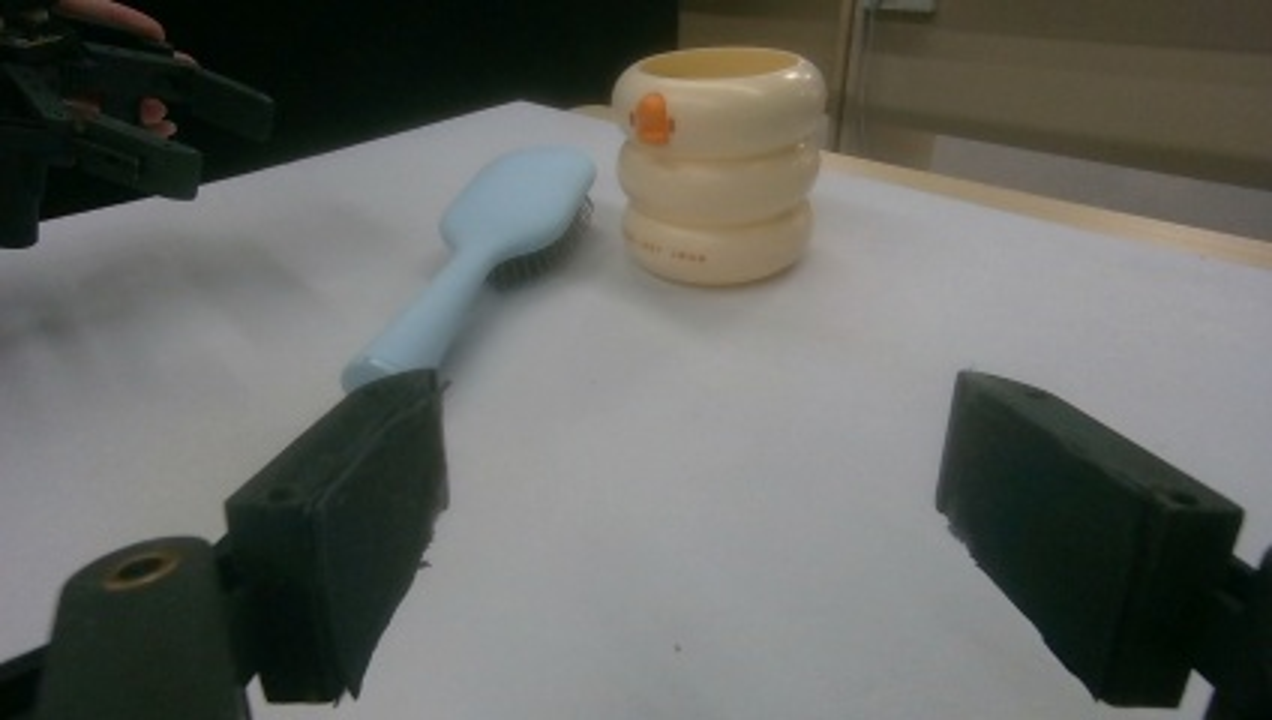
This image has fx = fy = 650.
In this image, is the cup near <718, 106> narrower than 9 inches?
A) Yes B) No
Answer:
A
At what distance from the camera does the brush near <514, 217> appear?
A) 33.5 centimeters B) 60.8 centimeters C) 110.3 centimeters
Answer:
A
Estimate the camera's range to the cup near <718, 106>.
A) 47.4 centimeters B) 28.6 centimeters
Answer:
B
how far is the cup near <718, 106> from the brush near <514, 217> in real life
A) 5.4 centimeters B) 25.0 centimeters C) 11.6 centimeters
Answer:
C
